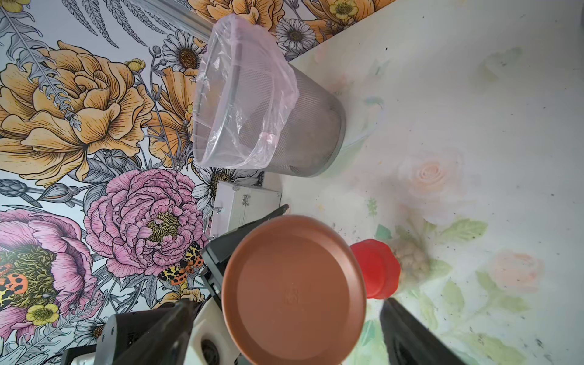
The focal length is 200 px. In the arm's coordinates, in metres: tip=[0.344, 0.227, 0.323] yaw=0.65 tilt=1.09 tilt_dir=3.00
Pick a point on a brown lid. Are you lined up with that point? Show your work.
Brown lid: pixel (294, 291)
Where the gripper would land if lowered straight down: (309, 302)
Error right in the image ≈ -0.006 m
Error up in the image ≈ 0.004 m
Image right, in the arm's axes = (cos(yaw), sin(yaw)) = (cos(0.65), sin(0.65)) = (0.796, 0.605)
Image up, in the arm's axes = (-sin(yaw), cos(yaw)) = (-0.605, 0.796)
Move = error right × image right + error up × image up = -0.006 × (0.796, 0.605) + 0.004 × (-0.605, 0.796) = (-0.007, 0.000) m
Goal = tip + move = (0.344, 0.227) + (-0.007, 0.000) = (0.337, 0.227) m
Distance to move = √((-0.007)² + 0.000²) = 0.007 m
Lined up (within 0.02 m)? 0.007 < 0.02, so yes
